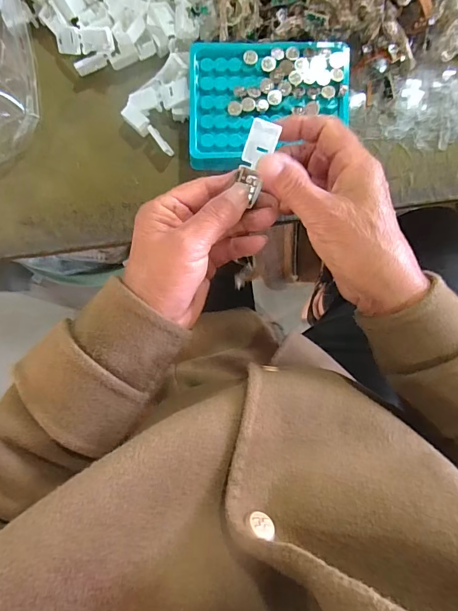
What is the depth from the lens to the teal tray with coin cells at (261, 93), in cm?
32.6
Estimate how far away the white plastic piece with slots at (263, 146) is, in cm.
25.0
